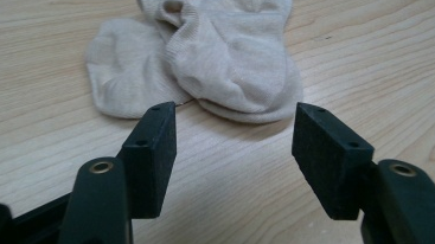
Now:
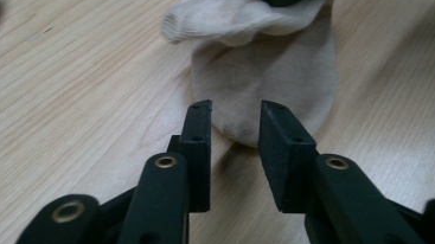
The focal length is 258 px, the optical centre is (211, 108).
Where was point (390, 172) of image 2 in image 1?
out of view
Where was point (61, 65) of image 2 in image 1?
[346, 69]
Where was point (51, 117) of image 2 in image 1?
[348, 107]
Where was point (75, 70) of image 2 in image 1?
[359, 78]
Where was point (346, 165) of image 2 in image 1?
on the gripper
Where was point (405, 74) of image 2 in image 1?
out of view
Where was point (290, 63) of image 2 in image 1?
out of view
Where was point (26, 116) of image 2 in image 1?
[327, 99]
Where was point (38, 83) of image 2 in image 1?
[330, 76]
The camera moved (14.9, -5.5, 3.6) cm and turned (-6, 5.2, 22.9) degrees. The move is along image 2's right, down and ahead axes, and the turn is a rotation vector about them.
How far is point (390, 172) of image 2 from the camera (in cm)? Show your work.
Same point in image 1: out of view, so can't triangulate
Estimated depth ≈ 11.4 cm
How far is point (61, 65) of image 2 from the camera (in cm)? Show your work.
Same point in image 1: (346, 69)
Lens distortion: small
Without the rotation = (346, 69) rotated by (6, -5.2, -22.9) degrees = (291, -1)
Parallax in x = 291 − 61 = 230 px
Pixels from centre = 291 − 211 = 80 px
Depth = (focal length × move right − pixels from centre × move ahead) ÷ parallax = (258 × 14.9 − 80 × 3.6) ÷ 230 = (3844.2 − 288) ÷ 230 = 3556.2 ÷ 230 = 15.5 cm
